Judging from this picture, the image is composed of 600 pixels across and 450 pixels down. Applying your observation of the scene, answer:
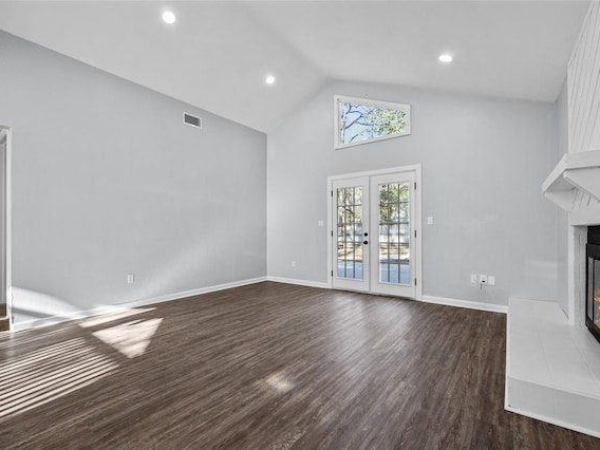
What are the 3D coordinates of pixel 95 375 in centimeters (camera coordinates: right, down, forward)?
(-157, 116, 241)

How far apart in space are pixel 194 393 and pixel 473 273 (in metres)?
3.90

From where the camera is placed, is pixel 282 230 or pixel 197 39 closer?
pixel 197 39

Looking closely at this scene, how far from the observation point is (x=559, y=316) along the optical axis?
318cm

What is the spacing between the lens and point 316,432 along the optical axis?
1698 millimetres

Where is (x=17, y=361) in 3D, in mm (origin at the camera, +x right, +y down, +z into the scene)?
(-2423, 1174, 2699)

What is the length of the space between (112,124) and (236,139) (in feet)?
7.52

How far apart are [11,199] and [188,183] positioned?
2329mm

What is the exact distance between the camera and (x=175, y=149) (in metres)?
5.21

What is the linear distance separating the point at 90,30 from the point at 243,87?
7.36ft

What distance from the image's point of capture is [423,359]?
264 centimetres

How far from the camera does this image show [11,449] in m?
1.60

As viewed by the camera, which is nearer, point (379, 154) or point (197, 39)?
point (197, 39)

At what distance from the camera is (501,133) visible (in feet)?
13.8

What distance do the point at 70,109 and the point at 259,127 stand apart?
11.1 feet

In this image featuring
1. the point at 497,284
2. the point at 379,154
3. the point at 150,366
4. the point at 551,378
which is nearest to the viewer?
the point at 551,378

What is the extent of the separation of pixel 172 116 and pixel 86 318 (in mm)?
3253

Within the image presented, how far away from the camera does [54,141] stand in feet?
12.7

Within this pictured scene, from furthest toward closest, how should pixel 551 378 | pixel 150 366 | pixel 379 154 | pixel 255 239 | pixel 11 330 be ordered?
pixel 255 239 > pixel 379 154 > pixel 11 330 > pixel 150 366 > pixel 551 378

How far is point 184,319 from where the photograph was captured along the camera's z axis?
3924 mm

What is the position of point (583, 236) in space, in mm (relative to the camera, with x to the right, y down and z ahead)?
(2585, 101, 2846)

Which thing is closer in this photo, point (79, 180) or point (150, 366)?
point (150, 366)

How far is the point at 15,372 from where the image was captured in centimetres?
249
